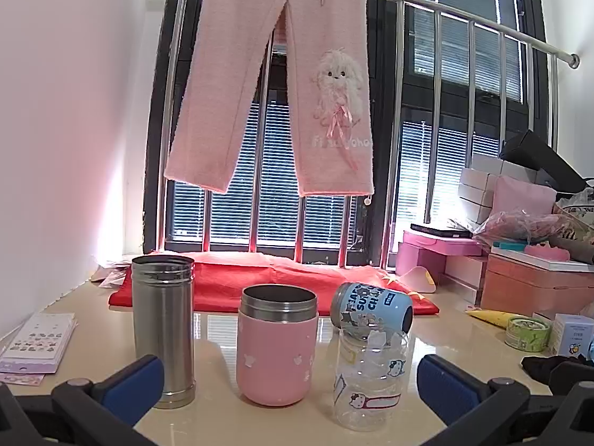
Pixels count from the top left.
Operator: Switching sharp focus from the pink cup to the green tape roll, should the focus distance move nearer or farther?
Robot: Farther
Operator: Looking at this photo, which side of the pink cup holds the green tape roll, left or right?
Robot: Right
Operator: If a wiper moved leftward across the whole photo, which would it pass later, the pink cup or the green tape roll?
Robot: The pink cup
